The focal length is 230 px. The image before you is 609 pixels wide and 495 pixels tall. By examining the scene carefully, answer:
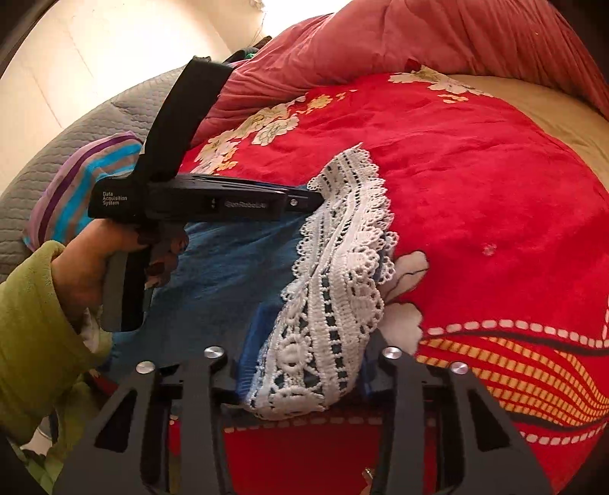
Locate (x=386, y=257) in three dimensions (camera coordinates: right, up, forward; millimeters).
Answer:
(41, -4, 109)

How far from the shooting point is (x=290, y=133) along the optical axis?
37.8 centimetres

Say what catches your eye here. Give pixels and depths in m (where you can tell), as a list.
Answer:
- blue pants (228, 267): 0.178 m
- green sleeve (34, 324)
- lace hem (339, 267)
- red blanket (476, 190): 0.122 m

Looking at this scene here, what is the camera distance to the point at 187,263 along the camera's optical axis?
20.6cm

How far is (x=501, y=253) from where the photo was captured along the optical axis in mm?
88

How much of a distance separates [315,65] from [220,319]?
60.6 centimetres

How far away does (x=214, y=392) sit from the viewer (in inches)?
2.54

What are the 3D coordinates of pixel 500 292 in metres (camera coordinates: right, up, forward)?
(0.092, -0.020, 0.079)

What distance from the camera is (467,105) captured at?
19.8 centimetres

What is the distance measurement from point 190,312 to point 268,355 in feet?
0.32

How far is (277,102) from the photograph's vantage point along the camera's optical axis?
0.56 metres

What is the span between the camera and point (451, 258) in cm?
10.4

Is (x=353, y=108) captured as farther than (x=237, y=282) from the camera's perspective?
Yes

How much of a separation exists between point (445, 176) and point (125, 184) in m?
0.21

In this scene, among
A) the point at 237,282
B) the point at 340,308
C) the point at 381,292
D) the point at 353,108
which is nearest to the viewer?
the point at 340,308

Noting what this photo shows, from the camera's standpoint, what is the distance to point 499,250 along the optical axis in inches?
3.54

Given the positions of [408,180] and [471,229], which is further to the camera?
[408,180]
